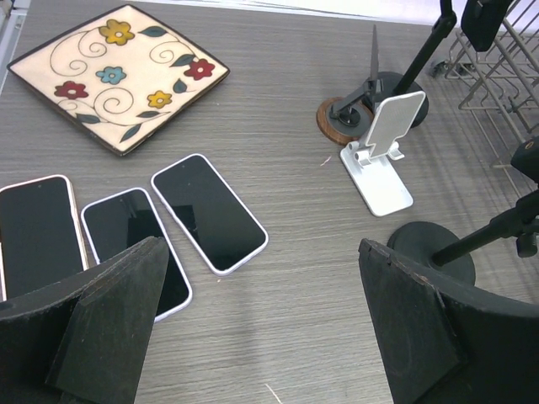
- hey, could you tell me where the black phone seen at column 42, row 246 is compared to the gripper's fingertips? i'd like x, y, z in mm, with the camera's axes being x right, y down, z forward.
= [-231, 25, 188]
